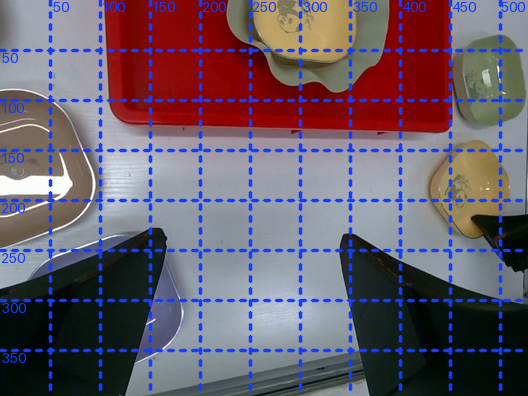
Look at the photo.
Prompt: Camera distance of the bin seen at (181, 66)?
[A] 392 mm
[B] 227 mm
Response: [A] 392 mm

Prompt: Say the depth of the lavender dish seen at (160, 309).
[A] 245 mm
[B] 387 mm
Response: [B] 387 mm

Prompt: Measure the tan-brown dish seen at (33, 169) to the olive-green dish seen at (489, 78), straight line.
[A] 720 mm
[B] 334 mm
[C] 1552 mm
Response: [A] 720 mm

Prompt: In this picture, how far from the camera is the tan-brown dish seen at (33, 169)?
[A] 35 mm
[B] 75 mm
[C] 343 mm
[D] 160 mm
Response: [C] 343 mm

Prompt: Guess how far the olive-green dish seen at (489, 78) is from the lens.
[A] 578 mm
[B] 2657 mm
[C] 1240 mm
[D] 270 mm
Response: [A] 578 mm

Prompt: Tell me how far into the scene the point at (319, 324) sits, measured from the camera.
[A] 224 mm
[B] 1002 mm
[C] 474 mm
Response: [C] 474 mm

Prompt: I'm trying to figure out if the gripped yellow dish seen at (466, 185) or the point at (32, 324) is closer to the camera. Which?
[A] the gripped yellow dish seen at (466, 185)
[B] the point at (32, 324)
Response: [B] the point at (32, 324)

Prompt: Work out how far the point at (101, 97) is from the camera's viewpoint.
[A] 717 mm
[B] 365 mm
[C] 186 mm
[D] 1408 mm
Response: [B] 365 mm

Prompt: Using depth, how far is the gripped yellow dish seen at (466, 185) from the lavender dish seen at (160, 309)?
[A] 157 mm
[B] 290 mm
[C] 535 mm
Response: [C] 535 mm

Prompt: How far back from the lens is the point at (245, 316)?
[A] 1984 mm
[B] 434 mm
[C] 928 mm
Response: [B] 434 mm

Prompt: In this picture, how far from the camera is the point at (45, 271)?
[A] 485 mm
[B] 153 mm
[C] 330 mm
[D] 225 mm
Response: [C] 330 mm

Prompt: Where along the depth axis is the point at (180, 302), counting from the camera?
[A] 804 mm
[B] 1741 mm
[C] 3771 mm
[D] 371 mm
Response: [D] 371 mm

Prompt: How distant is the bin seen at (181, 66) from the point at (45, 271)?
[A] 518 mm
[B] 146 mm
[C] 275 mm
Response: [C] 275 mm

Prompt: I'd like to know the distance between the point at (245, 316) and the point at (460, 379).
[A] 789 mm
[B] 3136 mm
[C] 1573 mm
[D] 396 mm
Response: [D] 396 mm

